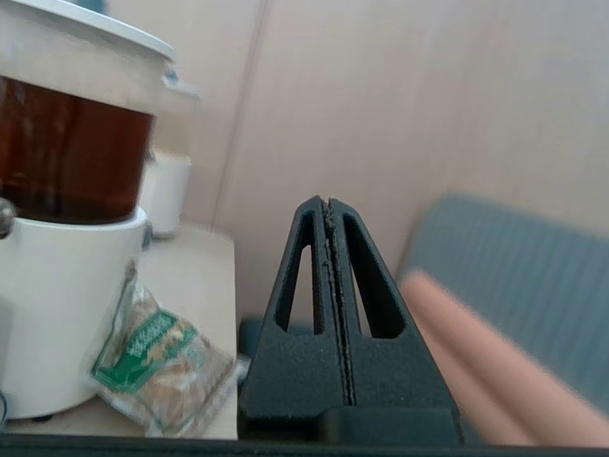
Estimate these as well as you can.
Prompt: Which one is more distant from the lens: the spot at pixel (490,138) or the spot at pixel (587,354)?
Response: spot at pixel (490,138)

Prompt: Which of the spot at pixel (31,179) or the spot at pixel (381,174) is the shorter distance from the camera?
Response: spot at pixel (31,179)

Prompt: Estimate, in the real 3D scene, the distance from the spot at pixel (31,179) to the spot at pixel (490,138). (in feet)
Response: 4.6

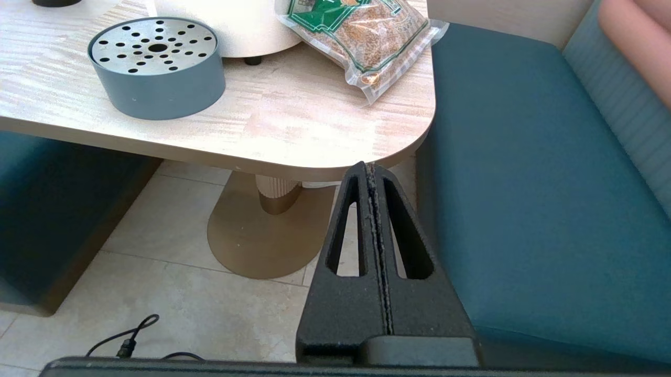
Prompt: Which one is more distant from the lens: the tiled floor located at (157,294) or the spot at pixel (243,200)?
Response: spot at pixel (243,200)

Prompt: Which of the spot at pixel (23,362) or the spot at pixel (491,310) is the shorter distance from the camera?
Response: spot at pixel (491,310)

Prompt: Estimate, in the real 3D scene, the distance from the spot at pixel (560,183) to the tiled floor located at (157,294). (in feet)
Response: 3.5

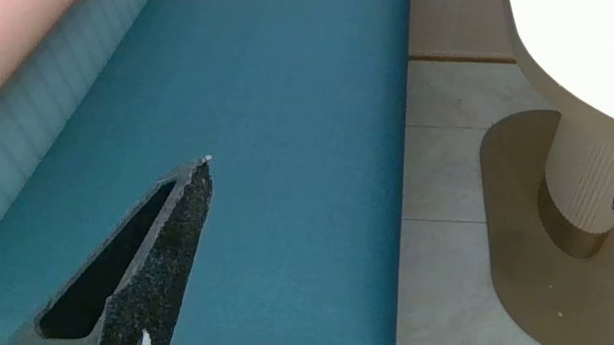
Prompt: Which of the spot at pixel (366,165) or the spot at pixel (384,34) is the shorter distance from the camera?
Response: spot at pixel (366,165)

Prompt: Estimate, in the real 3D scene, the distance from the blue bench located at (279,101) to the spot at pixel (265,15). (in feet)
Response: 0.8

